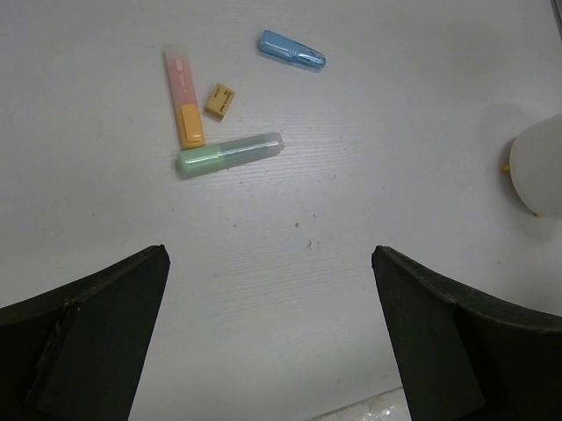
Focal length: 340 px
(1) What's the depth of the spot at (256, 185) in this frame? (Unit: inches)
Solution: 15.0 in
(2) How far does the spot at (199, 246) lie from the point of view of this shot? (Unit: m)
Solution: 0.351 m
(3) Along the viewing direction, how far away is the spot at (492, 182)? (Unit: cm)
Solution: 49.6 cm
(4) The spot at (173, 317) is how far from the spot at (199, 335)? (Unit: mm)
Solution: 32 mm
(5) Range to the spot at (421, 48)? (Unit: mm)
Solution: 496 mm
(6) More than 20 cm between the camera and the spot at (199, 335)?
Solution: Yes
